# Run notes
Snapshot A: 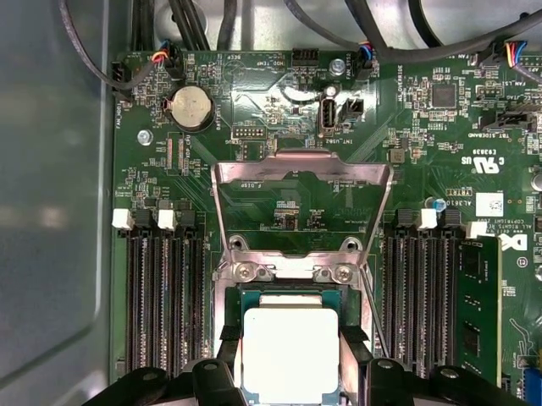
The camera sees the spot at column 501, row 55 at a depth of 14.8 centimeters.
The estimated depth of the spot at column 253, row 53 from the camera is 16.6 centimeters.
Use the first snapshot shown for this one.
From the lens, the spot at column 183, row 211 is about 15.1 centimeters away.
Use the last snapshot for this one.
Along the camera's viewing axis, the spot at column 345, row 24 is 17.8 centimeters out.
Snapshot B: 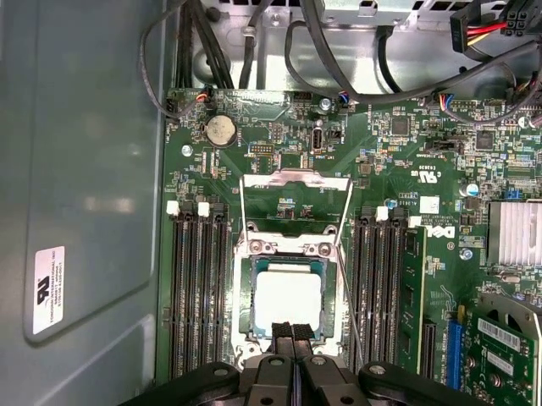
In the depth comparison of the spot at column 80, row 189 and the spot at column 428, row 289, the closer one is the spot at column 80, row 189.
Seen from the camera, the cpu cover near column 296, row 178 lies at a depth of 22.9 centimeters.
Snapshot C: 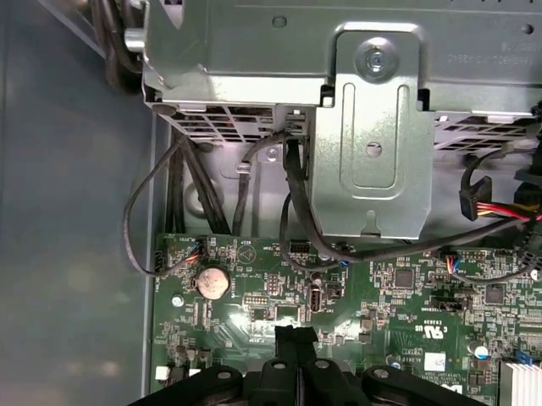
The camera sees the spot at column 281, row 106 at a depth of 14.2 centimeters.
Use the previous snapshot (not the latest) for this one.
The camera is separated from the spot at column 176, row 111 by 23.3 centimeters.
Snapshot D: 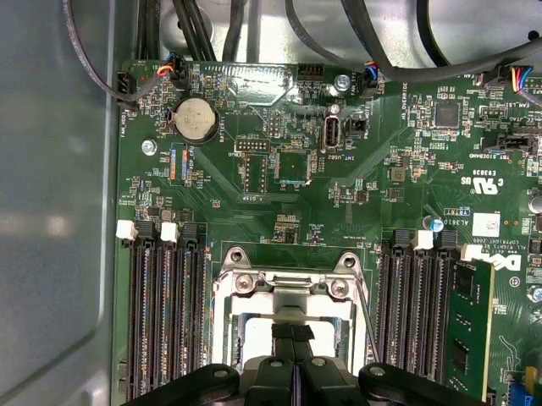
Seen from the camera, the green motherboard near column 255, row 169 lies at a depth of 16.7 centimeters.
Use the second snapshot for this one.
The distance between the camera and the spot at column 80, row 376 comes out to 15.2 centimeters.
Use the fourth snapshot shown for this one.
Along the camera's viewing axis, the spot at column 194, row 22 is 17.6 centimeters out.
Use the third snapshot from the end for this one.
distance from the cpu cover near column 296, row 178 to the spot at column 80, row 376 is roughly 16.3 centimeters
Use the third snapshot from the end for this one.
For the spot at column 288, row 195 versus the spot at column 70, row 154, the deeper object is the spot at column 288, row 195.
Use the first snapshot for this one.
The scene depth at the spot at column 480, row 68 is 16.2 centimeters.
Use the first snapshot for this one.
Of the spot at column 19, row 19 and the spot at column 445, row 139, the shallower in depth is the spot at column 19, row 19.
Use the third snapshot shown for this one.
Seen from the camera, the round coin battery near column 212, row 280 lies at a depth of 21.3 centimeters.
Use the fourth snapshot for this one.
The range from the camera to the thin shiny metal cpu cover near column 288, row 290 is 16.2 centimeters.
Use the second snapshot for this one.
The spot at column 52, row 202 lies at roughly 12.6 centimeters from the camera.
